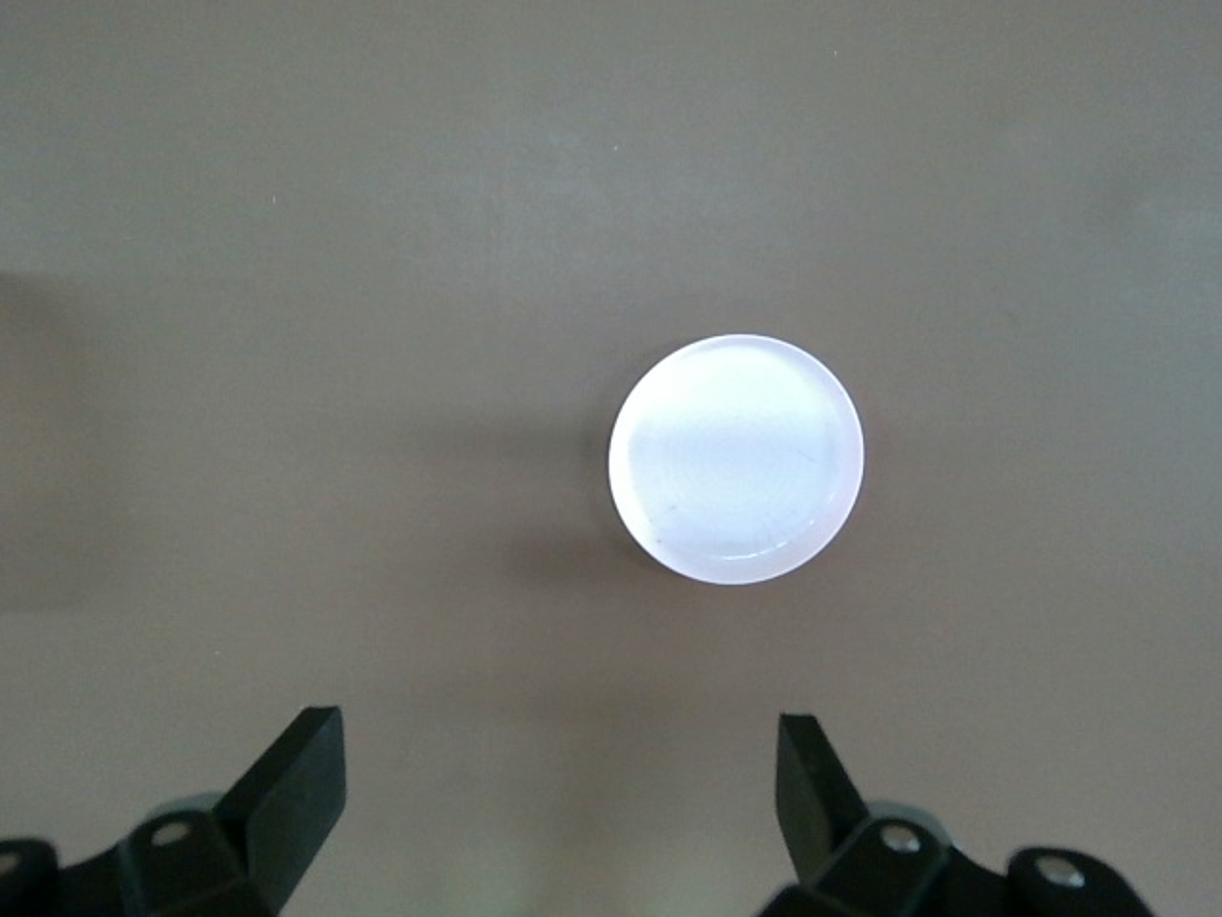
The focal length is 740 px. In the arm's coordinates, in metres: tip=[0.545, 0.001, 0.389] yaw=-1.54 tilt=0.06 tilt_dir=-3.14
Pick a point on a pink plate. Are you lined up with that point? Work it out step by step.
Pink plate: at (736, 463)
Going straight down, the gripper lands at: (596, 446)
Error right in the image: about 0.103 m
Error up in the image: about -0.013 m
Image right, in the arm's axes = (cos(yaw), sin(yaw)) = (cos(-1.54), sin(-1.54)) = (0.031, -1.000)
Image up, in the arm's axes = (-sin(yaw), cos(yaw)) = (1.000, 0.031)
Move = error right * image right + error up * image up = 0.103 * (0.031, -1.000) + (-0.013) * (1.000, 0.031) = (-0.010, -0.103) m
New position = tip + move = (0.545, 0.001) + (-0.010, -0.103) = (0.535, -0.102) m
Distance to move = sqrt((-0.010)^2 + (-0.103)^2) = 0.103 m
Lined up (within 0.02 m)? 0.103 >= 0.02, so no
